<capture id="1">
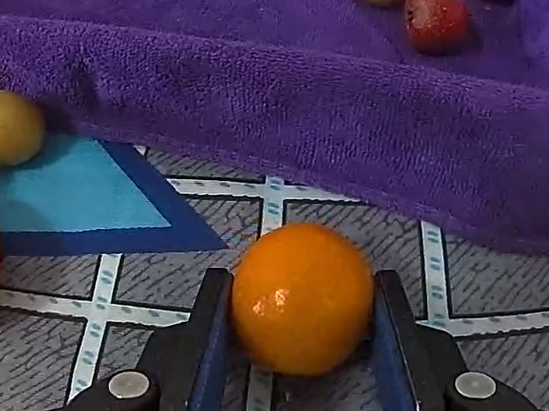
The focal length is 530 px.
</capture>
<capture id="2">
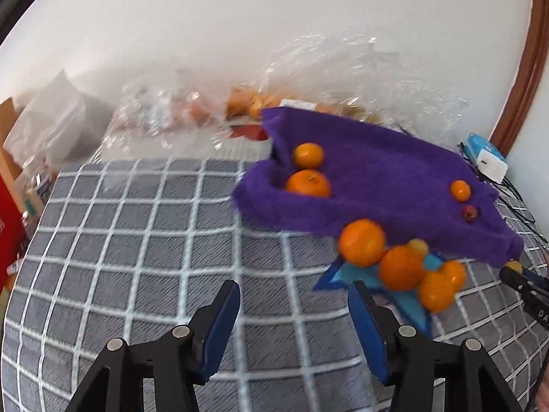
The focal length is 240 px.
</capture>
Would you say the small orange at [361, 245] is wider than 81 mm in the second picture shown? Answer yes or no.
No.
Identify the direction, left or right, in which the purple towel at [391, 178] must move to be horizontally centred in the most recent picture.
Left.
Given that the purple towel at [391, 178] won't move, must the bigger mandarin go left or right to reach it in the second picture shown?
Right.
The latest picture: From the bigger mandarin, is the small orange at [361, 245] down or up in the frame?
Down.
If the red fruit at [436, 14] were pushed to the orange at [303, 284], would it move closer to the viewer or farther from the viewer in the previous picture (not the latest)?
Closer.
